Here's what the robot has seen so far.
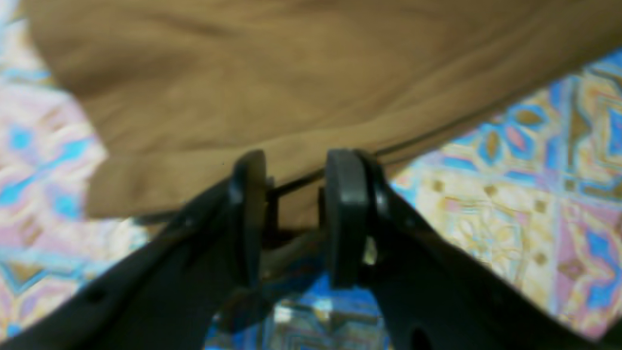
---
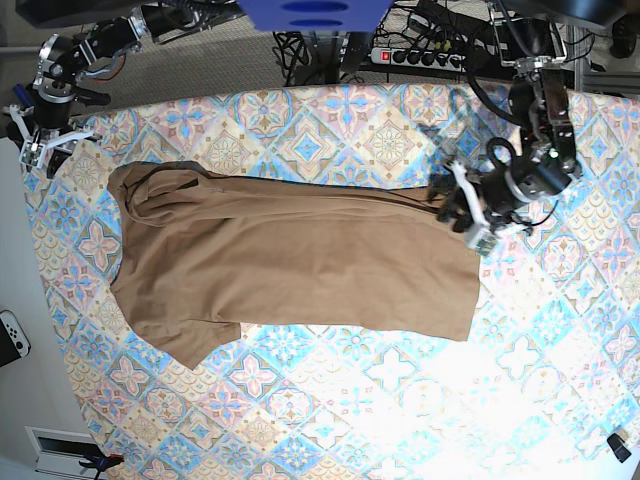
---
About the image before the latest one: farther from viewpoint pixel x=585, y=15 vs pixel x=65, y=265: pixel x=585, y=15
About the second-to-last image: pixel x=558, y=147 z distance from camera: 8.4 inches
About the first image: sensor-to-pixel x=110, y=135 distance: 7.6 inches
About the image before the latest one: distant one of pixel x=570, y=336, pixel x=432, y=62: pixel x=432, y=62
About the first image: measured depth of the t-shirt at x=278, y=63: 8.0 inches
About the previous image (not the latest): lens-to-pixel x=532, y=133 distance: 8.4 inches
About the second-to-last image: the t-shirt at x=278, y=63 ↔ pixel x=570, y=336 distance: 7.5 inches
